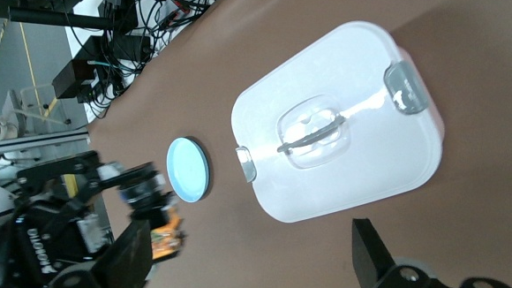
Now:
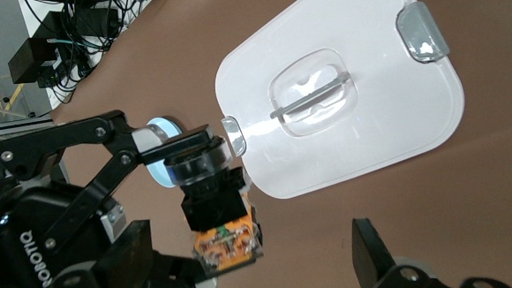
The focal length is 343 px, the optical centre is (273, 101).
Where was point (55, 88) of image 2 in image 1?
[91, 104]
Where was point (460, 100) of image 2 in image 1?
[437, 147]
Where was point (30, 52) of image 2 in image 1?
[72, 72]
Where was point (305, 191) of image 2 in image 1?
[306, 217]
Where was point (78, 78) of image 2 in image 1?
[112, 96]
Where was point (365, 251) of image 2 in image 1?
on the gripper
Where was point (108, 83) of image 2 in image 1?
[138, 103]
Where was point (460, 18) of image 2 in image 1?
[450, 67]
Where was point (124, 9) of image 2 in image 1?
[156, 37]
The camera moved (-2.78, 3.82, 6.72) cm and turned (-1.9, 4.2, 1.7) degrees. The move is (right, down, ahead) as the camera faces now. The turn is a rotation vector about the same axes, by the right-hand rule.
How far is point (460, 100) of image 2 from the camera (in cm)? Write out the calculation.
Match in image 1: (437, 147)
Lens distortion: small
With the camera's turn undone = (437, 147) rotated by (1.9, -4.2, -1.7) degrees = (408, 130)
Shift in x = 408 - 460 = -52 px
Pixels from centre = 408 - 273 = 135 px
Depth = (focal length * move right - pixels from centre * move ahead) / shift = (343 * (-2.78) - 135 * 6.72) / (-52) = (-953.54 - 907.2) / (-52) = -1860.74 / (-52) = 35.8 cm
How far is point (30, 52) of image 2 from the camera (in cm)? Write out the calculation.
Match in image 1: (72, 72)
Lens distortion: small
With the camera's turn undone = (72, 72) rotated by (1.9, -4.2, -1.7) degrees = (35, 66)
Shift in y = 66 - 52 = 14 px
Pixels from centre = 66 - 101 = -35 px
Depth = (focal length * move down - pixels from centre * move ahead) / shift = (343 * 3.82 - (-35) * 6.72) / 14 = (1310.26 - (-235.2)) / 14 = 1545.46 / 14 = 110.4 cm
